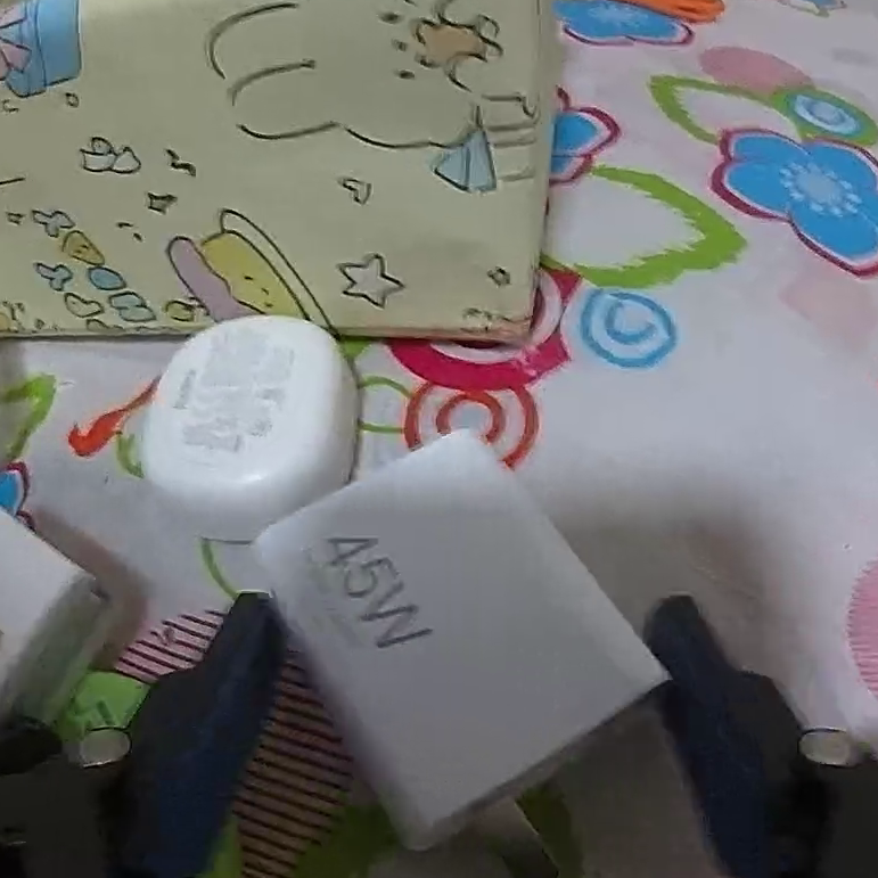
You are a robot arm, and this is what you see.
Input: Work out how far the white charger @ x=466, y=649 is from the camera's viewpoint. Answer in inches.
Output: Around 3.9 inches.
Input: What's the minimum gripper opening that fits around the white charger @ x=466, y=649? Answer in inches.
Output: Around 1.7 inches.
